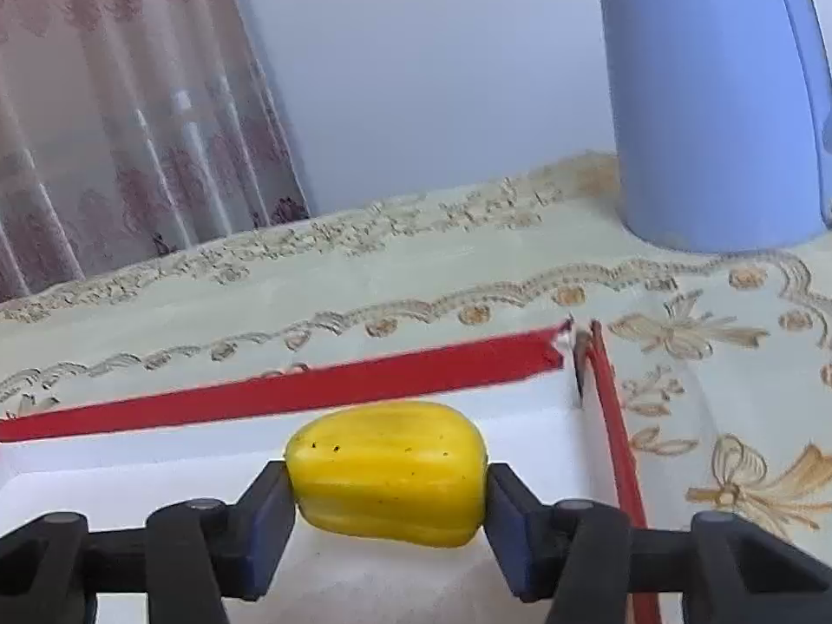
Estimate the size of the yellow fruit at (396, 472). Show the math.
Real size ≈ 4.1 cm
Edges: (287, 466), (484, 477)
Size in the image = √((484 − 287)² + (477 − 466)²) = 197 px
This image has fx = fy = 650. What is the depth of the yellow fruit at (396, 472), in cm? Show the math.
Depth = focal length × real size ÷ size in the image = 650 × 4.1 ÷ 197 = 13.5 cm
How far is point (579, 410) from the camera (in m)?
0.245
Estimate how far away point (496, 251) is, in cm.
42.8
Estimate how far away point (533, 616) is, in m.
0.169
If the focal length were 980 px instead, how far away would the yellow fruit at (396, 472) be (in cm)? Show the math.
Depth = focal length × real size ÷ size in the image = 980 × 4.1 ÷ 197 = 20.4 cm
